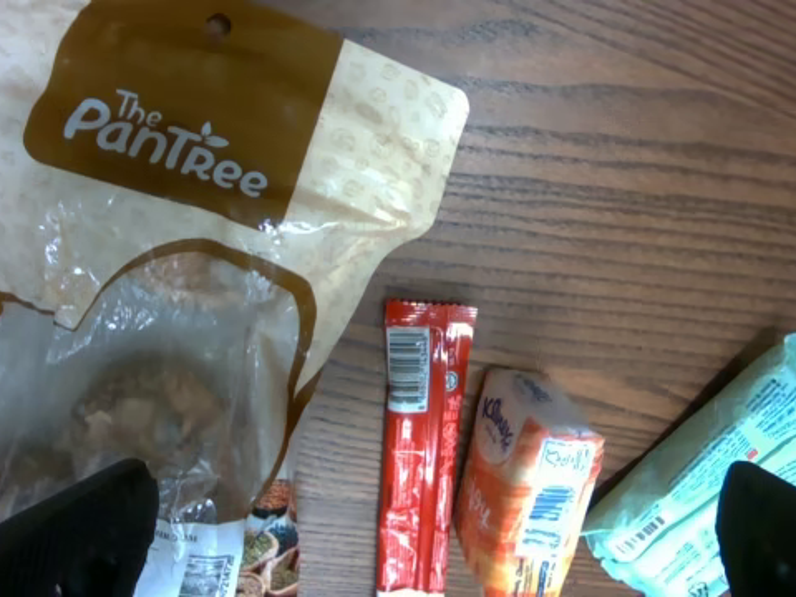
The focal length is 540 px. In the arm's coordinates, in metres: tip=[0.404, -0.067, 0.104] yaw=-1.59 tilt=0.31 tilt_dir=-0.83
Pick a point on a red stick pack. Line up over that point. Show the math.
Red stick pack: at (427, 329)
Where the gripper would land: (359, 320)
Gap right in the image ≈ 0.023 m
Gap up in the image ≈ -0.003 m
Image right, in the arm's axes = (cos(yaw), sin(yaw)) = (cos(-1.59), sin(-1.59)) = (-0.019, -1.000)
Image up, in the arm's axes = (-sin(yaw), cos(yaw)) = (1.000, -0.019)
Move = gap right × image right + gap up × image up = 0.023 × (-0.019, -1.000) + (-0.003) × (1.000, -0.019) = (-0.003, -0.023) m
Goal = tip + move = (0.404, -0.067) + (-0.003, -0.023) = (0.401, -0.090) m
Length of the move = √((-0.003)² + (-0.023)²) = 0.023 m
Lined up before moving (within 0.02 m)? 0.023 ≥ 0.02, so no
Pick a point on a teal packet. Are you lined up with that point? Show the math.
Teal packet: at (773, 423)
Where the gripper would land: (359, 320)
Gap right in the image ≈ 0.169 m
Gap up in the image ≈ -0.048 m
Image right, in the arm's axes = (cos(yaw), sin(yaw)) = (cos(-1.59), sin(-1.59)) = (-0.019, -1.000)
Image up, in the arm's axes = (-sin(yaw), cos(yaw)) = (1.000, -0.019)
Move = gap right × image right + gap up × image up = 0.169 × (-0.019, -1.000) + (-0.048) × (1.000, -0.019) = (-0.051, -0.168) m
Goal = tip + move = (0.404, -0.067) + (-0.051, -0.168) = (0.353, -0.235) m
Length of the move = √((-0.051)² + (-0.168)²) = 0.176 m
Lined up (within 0.02 m)? 0.176 ≥ 0.02, so no
